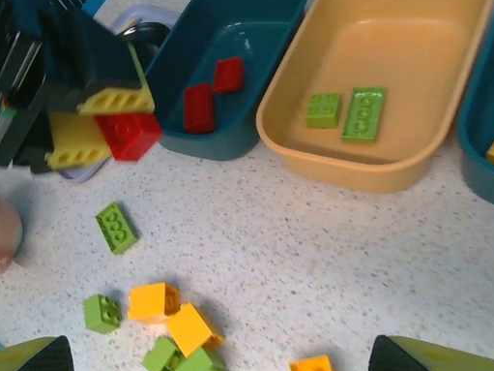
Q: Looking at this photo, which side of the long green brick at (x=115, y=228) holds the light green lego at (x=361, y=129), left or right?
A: right
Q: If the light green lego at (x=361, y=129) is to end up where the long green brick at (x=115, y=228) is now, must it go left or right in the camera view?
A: left
